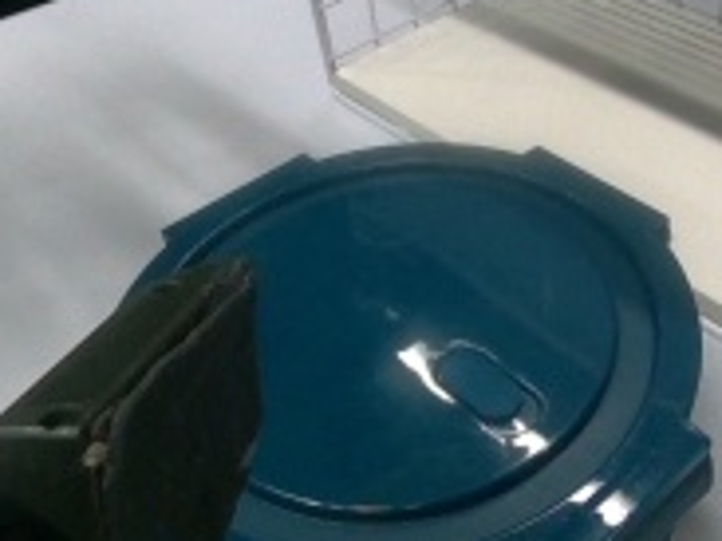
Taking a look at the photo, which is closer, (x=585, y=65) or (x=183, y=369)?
(x=183, y=369)

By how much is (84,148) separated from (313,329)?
0.244 m

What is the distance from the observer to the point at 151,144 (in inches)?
16.19

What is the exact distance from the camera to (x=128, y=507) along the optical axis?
7.2 cm

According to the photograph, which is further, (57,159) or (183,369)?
(57,159)

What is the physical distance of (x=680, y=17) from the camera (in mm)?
402

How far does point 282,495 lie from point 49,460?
4.59 inches

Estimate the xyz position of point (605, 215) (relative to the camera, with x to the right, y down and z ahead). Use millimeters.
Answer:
(66, -15, 226)

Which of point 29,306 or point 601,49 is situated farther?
point 601,49

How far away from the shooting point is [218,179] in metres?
0.383

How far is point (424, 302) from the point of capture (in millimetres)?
214

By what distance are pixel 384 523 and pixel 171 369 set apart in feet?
0.350

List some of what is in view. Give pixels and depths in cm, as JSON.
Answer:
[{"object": "dark teal clip-on lid", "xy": [443, 333], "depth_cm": 20.6}]

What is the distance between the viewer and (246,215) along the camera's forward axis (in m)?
0.247

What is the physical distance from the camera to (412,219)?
23.8 centimetres

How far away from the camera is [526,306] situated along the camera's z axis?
20.8cm

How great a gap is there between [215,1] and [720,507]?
1.311 feet

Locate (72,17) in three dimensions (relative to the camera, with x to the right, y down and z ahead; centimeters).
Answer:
(-16.1, -14.4, 51.7)
